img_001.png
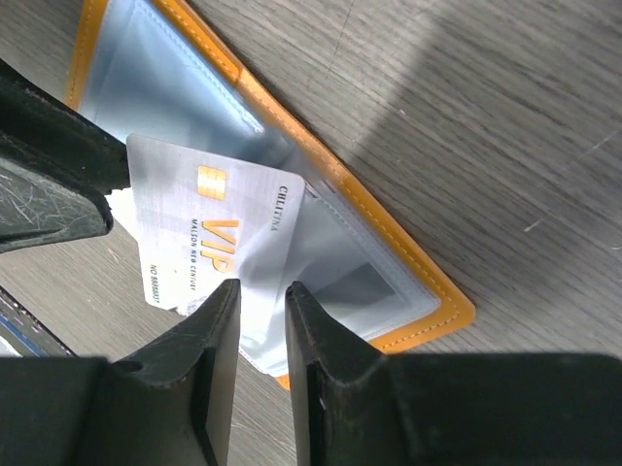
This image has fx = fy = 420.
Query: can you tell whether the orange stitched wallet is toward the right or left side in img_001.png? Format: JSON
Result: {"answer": "left"}
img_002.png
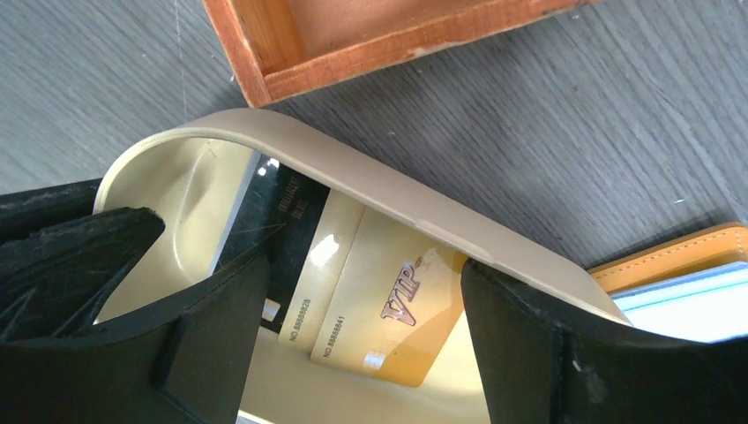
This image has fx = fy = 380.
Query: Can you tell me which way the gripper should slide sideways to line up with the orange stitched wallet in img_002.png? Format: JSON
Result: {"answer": "right"}
